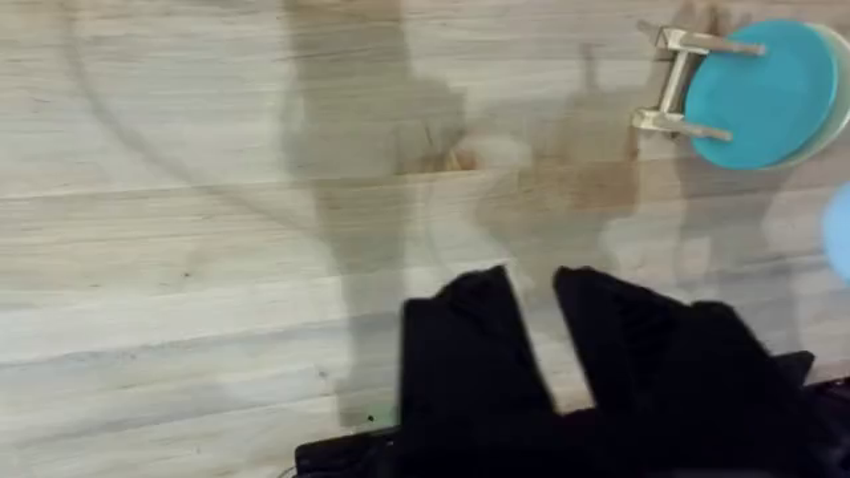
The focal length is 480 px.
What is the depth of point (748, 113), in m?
0.392
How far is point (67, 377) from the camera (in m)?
0.415
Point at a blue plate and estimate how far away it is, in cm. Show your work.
Pixel: (763, 97)
Opposite edges: (721, 53), (803, 141)
Span in pixels = sqrt((803 - 721)**2 + (141 - 53)**2) = 120 px
Real span ~ 10.1 cm
Depth = focal length * real span / span in pixels = 480 * 10.1 / 120 = 40.4 cm
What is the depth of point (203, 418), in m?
0.468
